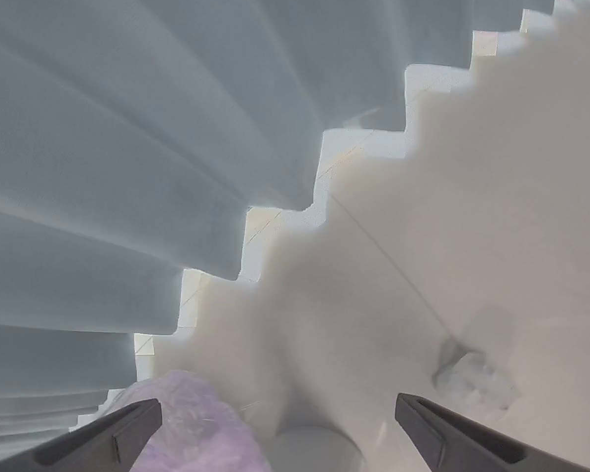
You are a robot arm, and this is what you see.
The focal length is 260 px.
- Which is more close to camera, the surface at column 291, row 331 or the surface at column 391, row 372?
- The surface at column 391, row 372.
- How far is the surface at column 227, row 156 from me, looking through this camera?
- 297mm.
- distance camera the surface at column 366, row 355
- 349mm.
